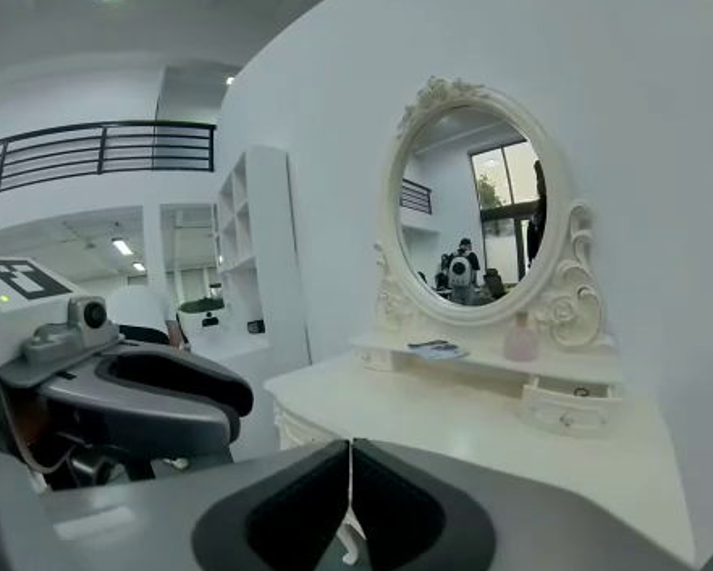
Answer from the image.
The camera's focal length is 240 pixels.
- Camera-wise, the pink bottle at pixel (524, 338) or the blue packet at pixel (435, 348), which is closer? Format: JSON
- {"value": "pink bottle"}
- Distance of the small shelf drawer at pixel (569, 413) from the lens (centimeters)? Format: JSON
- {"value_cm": 28.7}
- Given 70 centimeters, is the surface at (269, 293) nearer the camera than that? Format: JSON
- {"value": false}
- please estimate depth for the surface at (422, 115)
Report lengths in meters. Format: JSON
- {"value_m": 0.651}
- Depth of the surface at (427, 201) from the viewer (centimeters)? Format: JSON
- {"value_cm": 74.1}
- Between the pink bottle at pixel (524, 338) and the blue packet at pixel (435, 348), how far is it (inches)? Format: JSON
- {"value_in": 8.7}
